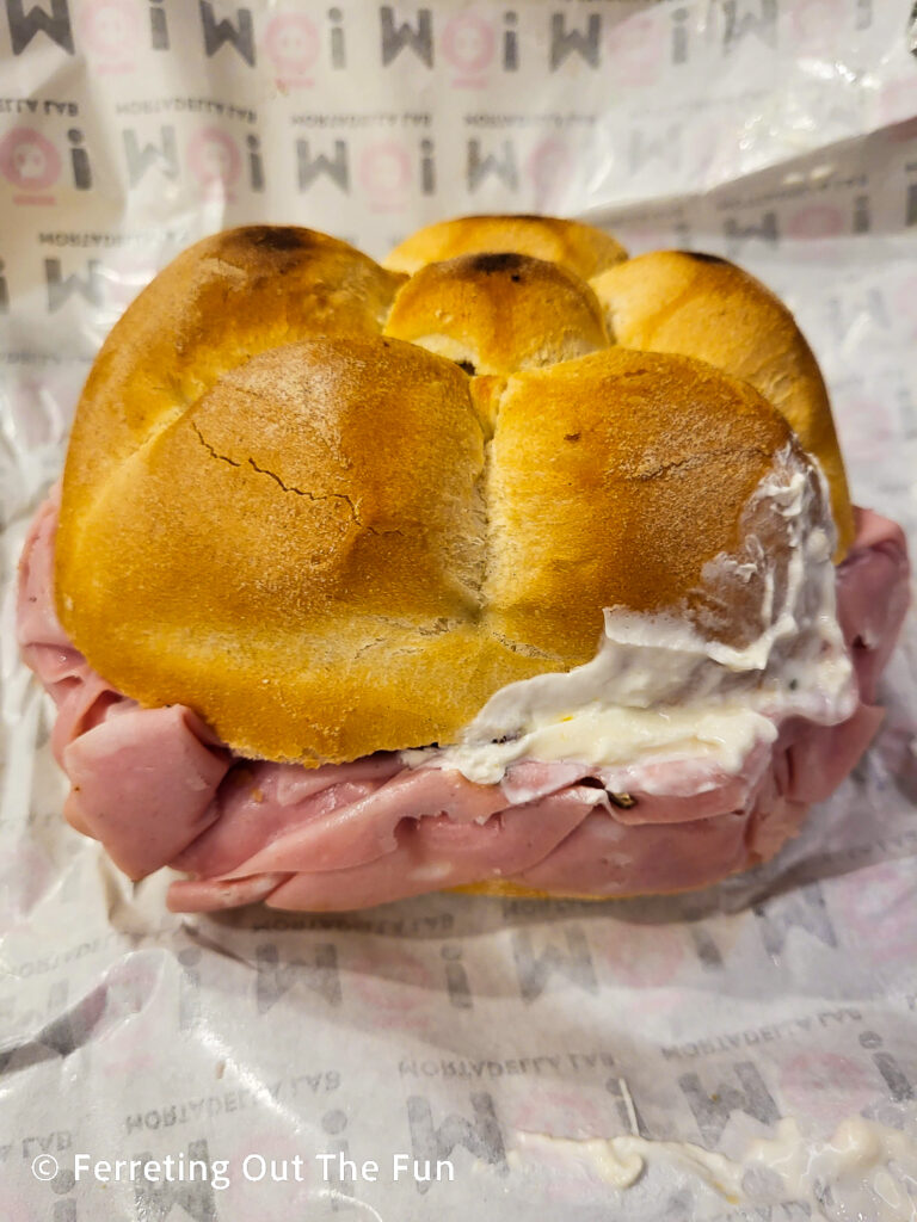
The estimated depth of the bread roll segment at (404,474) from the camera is 18.2 centimetres.
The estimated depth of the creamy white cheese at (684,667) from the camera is 18.9 centimetres.
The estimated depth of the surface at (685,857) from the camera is 21.0 centimetres.
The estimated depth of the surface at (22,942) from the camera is 21.5 centimetres.
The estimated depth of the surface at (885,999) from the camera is 21.1 centimetres.
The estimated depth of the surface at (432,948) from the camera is 22.1 centimetres.
